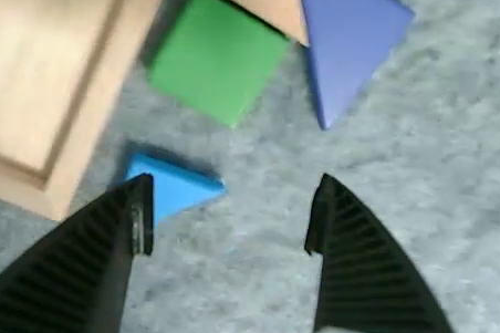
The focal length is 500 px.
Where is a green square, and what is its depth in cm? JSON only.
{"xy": [216, 60], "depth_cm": 16.5}
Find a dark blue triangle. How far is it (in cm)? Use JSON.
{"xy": [356, 21], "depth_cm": 15.9}
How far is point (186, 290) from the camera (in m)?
0.203
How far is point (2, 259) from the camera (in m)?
0.199
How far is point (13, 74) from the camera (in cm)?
17.5
